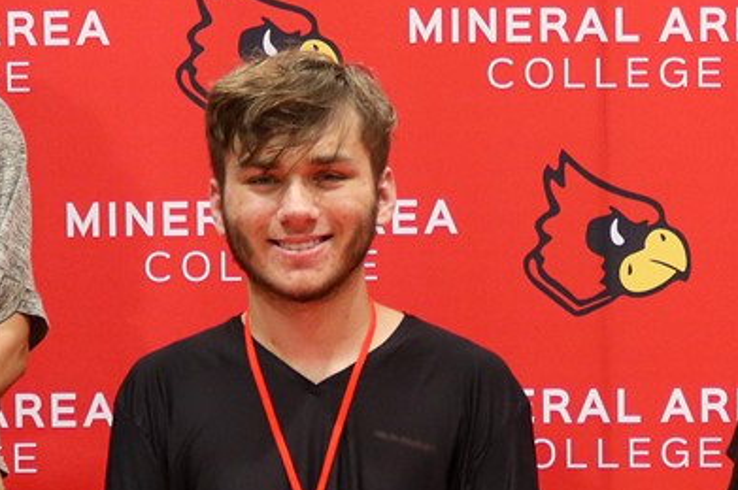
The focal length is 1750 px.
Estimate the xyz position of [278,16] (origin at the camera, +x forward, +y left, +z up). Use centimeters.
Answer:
(332, 17, 43)

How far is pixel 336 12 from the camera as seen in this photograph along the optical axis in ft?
10.9

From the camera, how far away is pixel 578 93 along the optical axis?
3.29 meters

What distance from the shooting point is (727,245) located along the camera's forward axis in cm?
330

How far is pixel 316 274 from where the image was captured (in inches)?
88.2

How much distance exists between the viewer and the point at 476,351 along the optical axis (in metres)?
2.35

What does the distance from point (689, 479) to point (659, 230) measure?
1.57ft

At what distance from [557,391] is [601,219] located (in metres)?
0.34

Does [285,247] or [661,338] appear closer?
[285,247]

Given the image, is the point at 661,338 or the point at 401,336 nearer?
the point at 401,336

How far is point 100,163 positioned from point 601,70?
0.96m

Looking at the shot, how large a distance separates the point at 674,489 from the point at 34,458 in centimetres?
122

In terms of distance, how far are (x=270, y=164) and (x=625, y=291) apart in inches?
49.6

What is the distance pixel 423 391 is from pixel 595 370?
108 centimetres

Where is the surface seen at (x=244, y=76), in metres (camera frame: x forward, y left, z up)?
(2.25, 0.16, 0.22)

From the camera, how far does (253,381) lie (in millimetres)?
2299

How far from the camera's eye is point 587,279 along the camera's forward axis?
130 inches

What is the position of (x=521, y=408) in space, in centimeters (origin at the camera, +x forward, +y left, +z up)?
(233, -20, -22)

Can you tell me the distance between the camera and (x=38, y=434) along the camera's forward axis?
334 cm

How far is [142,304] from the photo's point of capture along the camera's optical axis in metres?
3.34

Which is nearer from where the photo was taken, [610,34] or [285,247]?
[285,247]
